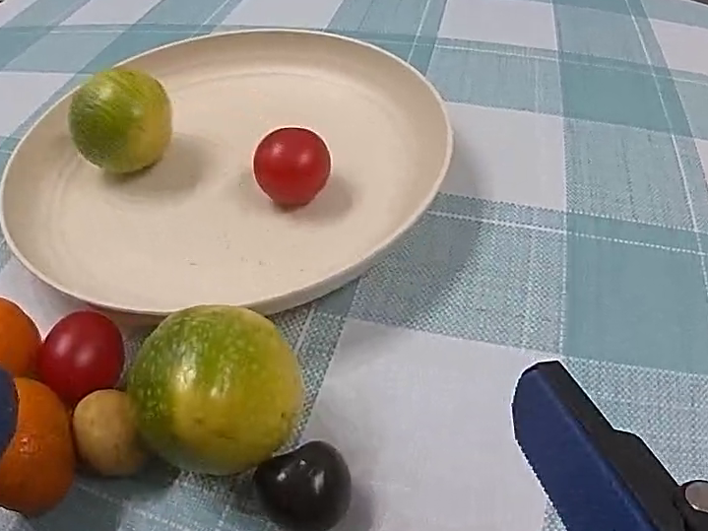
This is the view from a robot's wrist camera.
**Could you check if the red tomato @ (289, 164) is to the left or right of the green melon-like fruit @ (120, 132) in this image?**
right

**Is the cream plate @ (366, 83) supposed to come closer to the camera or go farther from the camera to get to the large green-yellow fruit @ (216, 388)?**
closer

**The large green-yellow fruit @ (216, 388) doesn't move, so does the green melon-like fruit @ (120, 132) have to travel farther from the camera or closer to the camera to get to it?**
closer

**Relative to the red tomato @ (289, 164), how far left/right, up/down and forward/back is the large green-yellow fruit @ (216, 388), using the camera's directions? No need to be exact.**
left by 2 cm / down by 6 cm / back by 9 cm

